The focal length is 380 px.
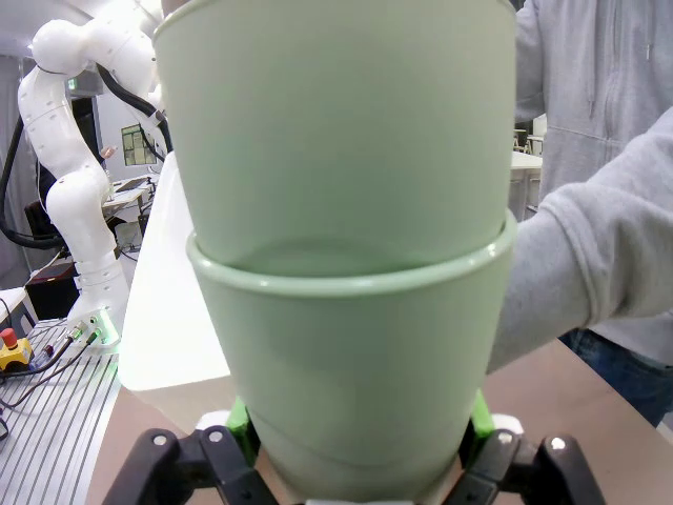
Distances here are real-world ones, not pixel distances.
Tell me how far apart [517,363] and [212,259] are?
0.455 meters

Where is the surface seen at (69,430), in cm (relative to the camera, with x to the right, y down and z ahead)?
(-48.4, 30.2, 51.5)

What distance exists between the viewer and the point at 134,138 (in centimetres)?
287.0

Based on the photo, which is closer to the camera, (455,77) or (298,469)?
(455,77)

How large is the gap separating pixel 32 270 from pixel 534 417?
5.027 metres

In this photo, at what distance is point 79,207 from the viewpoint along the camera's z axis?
632mm

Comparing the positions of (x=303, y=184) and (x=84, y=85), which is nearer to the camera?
(x=303, y=184)

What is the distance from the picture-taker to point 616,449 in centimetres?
27.2

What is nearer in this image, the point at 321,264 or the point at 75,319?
the point at 321,264

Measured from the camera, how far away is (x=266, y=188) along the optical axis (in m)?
0.059

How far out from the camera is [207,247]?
7.3 cm

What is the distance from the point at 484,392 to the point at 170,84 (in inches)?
16.72

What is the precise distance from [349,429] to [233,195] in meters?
0.055

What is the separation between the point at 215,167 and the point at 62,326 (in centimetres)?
107.9

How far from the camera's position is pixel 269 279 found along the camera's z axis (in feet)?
0.214

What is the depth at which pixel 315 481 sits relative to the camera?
9.4 cm

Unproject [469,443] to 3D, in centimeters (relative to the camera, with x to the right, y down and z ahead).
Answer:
(4.1, 5.6, 10.4)

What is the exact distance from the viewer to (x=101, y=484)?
0.287m

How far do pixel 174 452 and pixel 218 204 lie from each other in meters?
0.068

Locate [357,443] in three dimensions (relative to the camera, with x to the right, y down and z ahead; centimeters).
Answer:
(0.5, 4.1, 8.1)

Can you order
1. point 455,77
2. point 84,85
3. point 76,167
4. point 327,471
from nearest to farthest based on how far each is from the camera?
point 455,77, point 327,471, point 76,167, point 84,85

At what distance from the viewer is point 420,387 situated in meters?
0.074

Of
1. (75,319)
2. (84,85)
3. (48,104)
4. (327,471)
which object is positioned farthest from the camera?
(84,85)
